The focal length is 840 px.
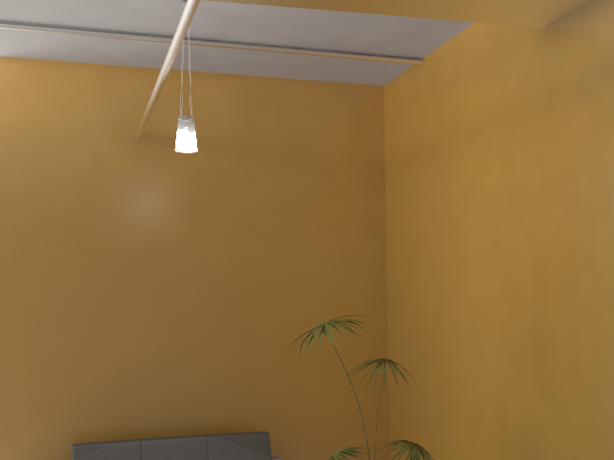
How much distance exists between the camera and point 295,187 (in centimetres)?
914

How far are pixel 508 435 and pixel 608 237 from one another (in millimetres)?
2063

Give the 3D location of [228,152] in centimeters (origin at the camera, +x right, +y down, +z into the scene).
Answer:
(-82, -81, 898)

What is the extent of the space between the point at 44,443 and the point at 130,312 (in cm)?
148

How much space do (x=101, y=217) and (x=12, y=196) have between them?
0.85 meters

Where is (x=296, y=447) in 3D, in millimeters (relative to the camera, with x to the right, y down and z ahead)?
(-115, 2312, 8899)

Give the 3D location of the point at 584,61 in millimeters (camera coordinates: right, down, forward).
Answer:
(1916, -1164, 5737)

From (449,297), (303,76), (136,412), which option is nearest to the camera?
(449,297)

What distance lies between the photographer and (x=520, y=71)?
21.6 feet

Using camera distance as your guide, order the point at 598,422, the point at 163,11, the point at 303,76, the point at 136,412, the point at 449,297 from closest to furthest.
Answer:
the point at 598,422 → the point at 163,11 → the point at 449,297 → the point at 136,412 → the point at 303,76

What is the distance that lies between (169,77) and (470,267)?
377 centimetres

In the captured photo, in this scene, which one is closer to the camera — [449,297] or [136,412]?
[449,297]

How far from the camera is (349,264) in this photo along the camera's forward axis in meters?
9.23

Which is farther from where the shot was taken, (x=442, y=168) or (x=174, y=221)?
(x=174, y=221)

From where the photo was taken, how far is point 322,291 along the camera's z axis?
29.9ft

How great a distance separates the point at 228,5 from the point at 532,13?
2499 mm

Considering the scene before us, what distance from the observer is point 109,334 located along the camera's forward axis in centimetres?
849

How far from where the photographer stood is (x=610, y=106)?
5.43 meters

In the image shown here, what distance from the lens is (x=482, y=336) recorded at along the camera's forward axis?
710 cm

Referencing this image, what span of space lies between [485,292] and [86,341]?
3978mm

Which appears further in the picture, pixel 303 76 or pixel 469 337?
pixel 303 76

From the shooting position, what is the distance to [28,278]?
8344mm

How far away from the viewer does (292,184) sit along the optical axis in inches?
360
